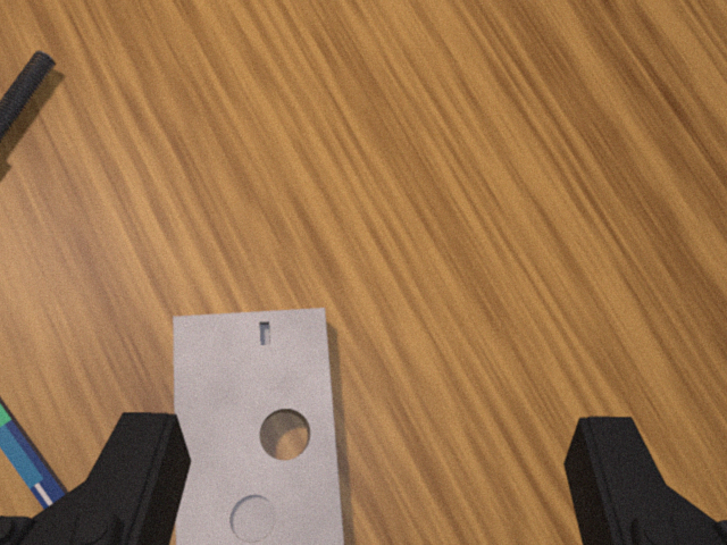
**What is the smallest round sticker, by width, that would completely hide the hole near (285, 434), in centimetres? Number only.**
2.5

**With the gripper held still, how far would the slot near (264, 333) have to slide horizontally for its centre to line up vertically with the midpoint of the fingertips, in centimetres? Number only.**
6.6

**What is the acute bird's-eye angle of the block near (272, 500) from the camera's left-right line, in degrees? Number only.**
84

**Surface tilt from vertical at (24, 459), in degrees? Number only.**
90

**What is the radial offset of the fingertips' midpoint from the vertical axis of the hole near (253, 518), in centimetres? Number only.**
3.5

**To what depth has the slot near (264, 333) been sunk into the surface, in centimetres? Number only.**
0.7

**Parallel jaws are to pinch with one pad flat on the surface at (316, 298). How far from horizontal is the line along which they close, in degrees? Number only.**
90

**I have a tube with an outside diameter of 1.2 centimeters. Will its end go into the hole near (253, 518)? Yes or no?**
Yes

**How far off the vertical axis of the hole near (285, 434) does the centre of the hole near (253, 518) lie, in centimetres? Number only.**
4.1

